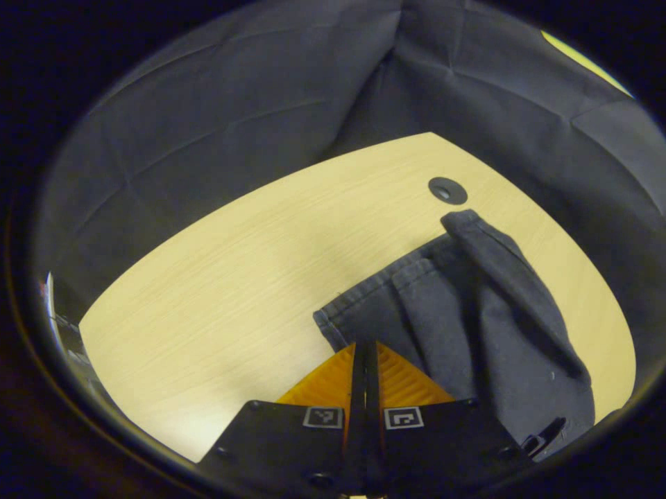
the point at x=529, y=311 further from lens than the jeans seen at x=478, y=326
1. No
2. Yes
1
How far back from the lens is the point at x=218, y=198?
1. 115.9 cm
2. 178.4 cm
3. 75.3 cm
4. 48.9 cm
3
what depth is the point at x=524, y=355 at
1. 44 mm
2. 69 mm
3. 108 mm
3
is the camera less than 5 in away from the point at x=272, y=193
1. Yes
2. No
2
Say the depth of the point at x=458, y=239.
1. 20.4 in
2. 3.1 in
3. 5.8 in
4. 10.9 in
3
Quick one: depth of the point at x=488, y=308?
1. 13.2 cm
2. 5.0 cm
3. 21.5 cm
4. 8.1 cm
1
